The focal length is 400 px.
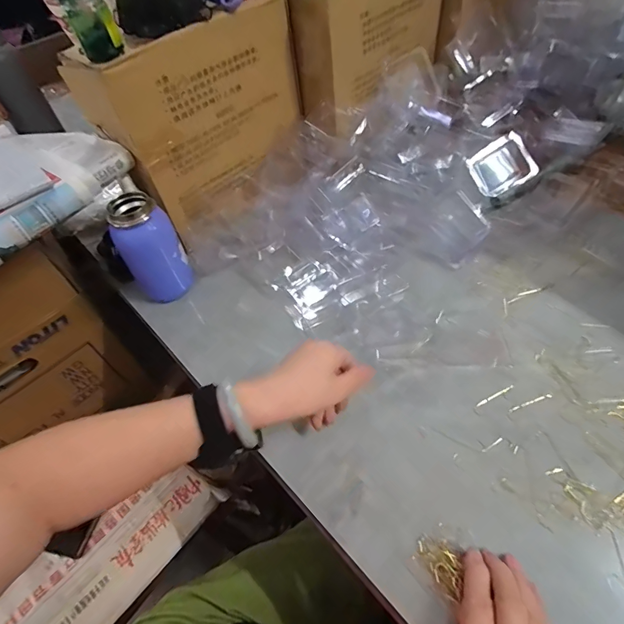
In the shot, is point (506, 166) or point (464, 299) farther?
point (506, 166)

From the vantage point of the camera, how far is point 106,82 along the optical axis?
45.5 centimetres

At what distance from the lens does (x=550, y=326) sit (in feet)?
1.563

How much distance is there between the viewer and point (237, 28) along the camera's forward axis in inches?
20.39

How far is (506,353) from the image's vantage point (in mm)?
463

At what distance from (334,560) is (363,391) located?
0.210 meters

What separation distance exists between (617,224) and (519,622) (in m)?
0.527

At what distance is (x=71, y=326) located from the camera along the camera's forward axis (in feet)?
2.068

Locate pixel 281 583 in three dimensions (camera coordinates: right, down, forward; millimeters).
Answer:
(-36, 321, 471)

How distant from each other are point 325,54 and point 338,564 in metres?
0.670

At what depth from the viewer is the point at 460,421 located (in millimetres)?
418

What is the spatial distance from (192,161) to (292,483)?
449 millimetres

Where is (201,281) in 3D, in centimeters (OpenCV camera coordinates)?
(-16.5, -4.6, 59.9)

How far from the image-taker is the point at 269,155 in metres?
0.644

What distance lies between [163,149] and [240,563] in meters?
0.553

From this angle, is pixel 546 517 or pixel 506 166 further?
pixel 506 166

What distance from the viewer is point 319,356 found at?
14.73 inches

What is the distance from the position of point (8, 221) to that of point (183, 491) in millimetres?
476

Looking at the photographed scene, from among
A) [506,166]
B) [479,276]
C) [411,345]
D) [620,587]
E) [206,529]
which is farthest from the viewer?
[206,529]

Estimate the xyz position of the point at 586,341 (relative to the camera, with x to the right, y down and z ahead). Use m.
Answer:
(0.314, 0.034, 0.456)

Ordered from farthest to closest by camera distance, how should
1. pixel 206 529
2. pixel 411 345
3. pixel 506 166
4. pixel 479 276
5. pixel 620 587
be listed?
pixel 206 529 > pixel 506 166 > pixel 479 276 > pixel 411 345 > pixel 620 587

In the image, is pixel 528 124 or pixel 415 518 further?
pixel 528 124

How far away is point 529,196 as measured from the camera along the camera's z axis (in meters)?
0.611
